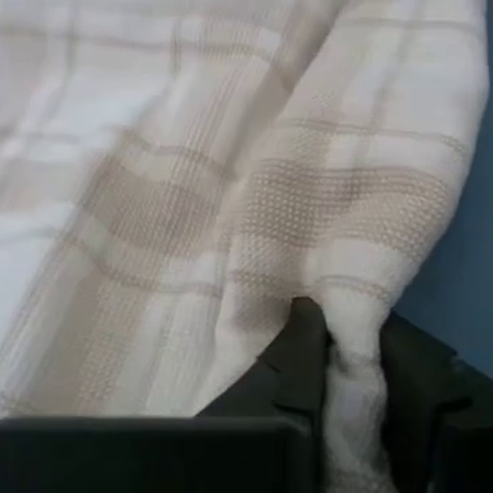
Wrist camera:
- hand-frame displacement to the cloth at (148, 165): left: 2.2 inches / up: 1.3 inches / forward: 1.5 inches
